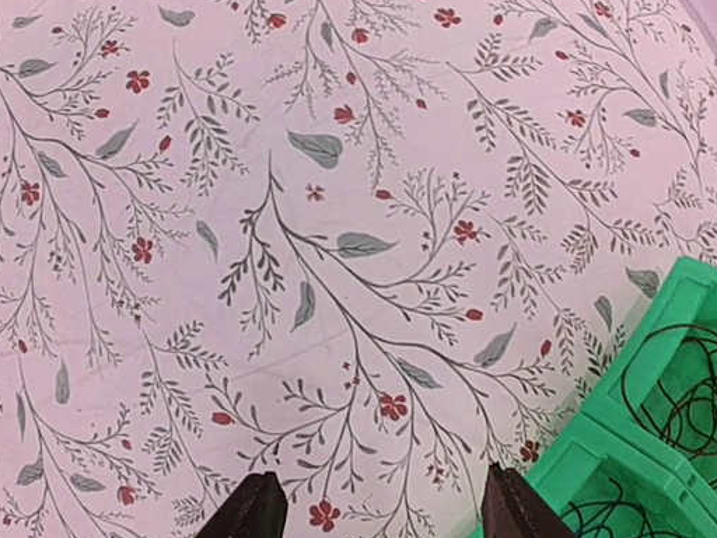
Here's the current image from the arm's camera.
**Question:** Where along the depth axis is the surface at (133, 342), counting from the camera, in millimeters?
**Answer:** 244 millimeters.

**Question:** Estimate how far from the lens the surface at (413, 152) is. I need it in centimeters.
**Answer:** 26.8 centimeters.

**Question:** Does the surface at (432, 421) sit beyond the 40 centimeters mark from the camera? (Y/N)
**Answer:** N.

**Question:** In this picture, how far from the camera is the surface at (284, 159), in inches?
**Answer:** 10.2 inches.

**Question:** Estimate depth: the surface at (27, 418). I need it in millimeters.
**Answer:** 232 millimeters.

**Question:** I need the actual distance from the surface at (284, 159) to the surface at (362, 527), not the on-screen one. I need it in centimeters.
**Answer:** 21.4 centimeters.

